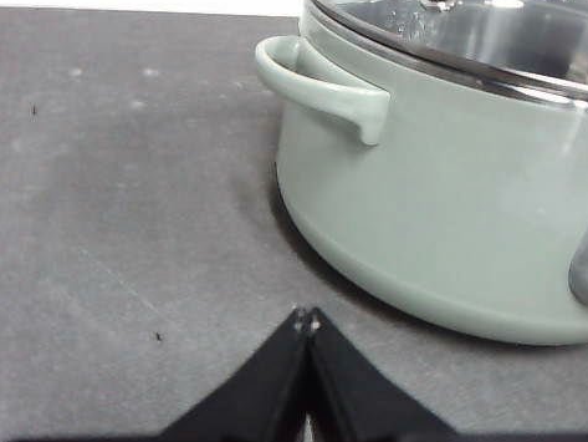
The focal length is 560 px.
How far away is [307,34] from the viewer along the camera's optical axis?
274 millimetres

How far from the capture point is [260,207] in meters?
0.365

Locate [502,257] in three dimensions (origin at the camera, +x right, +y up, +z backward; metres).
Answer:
(0.087, -0.015, -0.235)

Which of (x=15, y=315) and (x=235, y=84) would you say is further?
(x=235, y=84)

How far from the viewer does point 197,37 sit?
0.626m

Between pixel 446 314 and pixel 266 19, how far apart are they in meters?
0.553

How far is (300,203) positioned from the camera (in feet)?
1.001

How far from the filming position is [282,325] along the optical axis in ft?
0.394

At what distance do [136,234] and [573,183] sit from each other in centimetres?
23.0

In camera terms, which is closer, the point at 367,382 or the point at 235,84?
the point at 367,382

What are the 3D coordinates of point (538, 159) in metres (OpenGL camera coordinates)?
(0.092, 0.023, -0.210)

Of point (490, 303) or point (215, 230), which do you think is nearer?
point (490, 303)

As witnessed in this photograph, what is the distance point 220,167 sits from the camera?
0.402 meters

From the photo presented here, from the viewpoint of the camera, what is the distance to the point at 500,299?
0.249 meters

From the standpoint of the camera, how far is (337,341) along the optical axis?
0.111 meters

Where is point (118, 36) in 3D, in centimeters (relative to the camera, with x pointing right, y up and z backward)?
(-18.4, 19.4, -59.8)

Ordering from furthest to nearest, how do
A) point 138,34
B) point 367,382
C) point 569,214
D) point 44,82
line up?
point 138,34
point 44,82
point 569,214
point 367,382

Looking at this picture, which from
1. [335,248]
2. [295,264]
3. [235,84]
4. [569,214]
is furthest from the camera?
[235,84]

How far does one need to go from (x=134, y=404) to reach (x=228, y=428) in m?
0.174

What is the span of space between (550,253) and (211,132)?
28.6 centimetres

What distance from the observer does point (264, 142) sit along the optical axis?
1.442ft

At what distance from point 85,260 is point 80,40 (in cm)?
35.8

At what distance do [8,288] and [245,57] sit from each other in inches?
14.93
